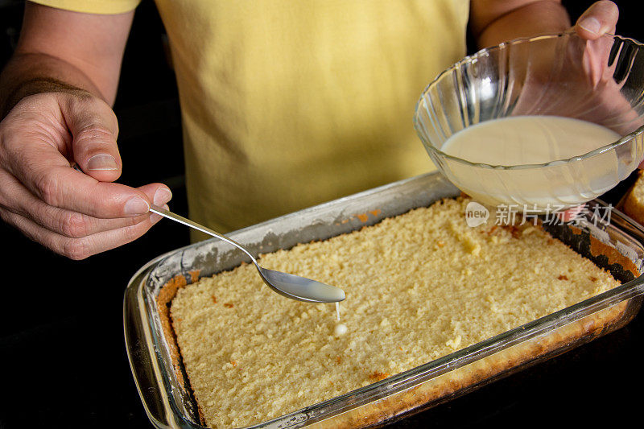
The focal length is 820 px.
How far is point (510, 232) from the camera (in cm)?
61.2
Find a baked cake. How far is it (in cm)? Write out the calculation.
Position in the image: (382, 311)
Edges: (183, 359), (575, 253)
Apparent size = √((575 − 183)² + (359 − 253)²) = 406 px
True size ≈ 28.0 cm
Distance from the camera = focal length × true size / apparent size = 820 × 28.0 / 406 = 56.6 cm
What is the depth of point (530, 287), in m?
0.565
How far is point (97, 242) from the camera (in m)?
0.520
